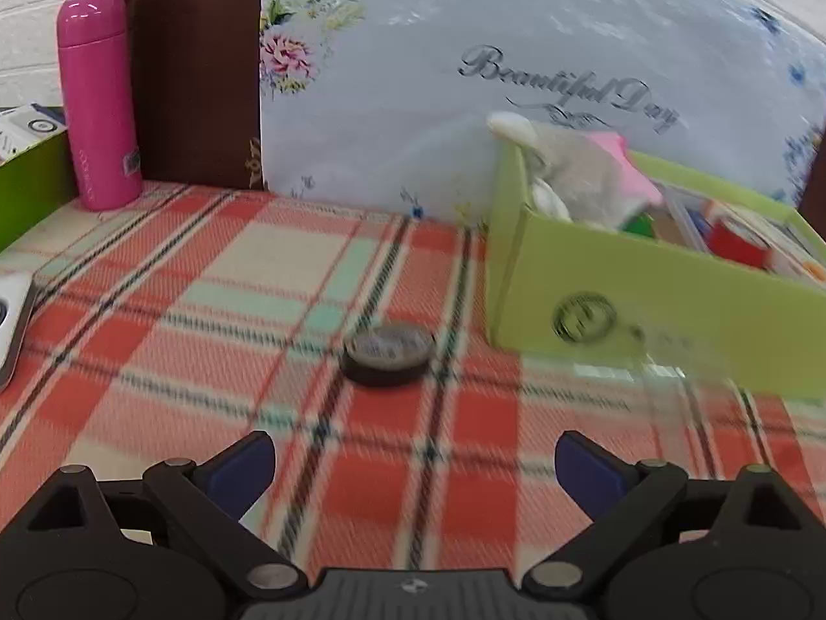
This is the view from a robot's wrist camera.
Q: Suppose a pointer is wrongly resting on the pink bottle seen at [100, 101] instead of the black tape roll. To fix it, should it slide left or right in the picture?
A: right
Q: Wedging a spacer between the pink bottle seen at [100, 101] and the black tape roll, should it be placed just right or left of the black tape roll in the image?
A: left
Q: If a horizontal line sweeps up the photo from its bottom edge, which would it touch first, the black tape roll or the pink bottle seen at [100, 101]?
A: the black tape roll
